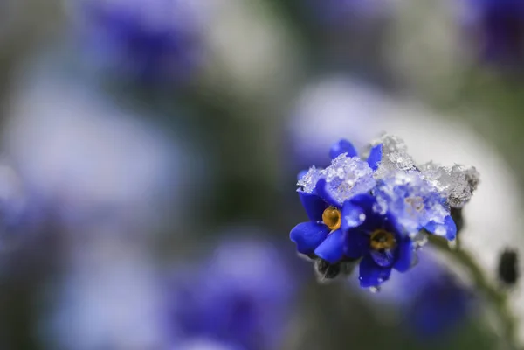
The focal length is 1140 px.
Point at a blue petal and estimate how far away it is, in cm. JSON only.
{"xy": [308, 236], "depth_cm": 9.3}
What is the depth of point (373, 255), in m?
0.092
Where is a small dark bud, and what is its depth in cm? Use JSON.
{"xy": [508, 267], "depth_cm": 11.1}
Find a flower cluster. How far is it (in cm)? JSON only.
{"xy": [377, 207], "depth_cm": 9.0}
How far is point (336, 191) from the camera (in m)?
0.092
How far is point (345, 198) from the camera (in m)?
0.091
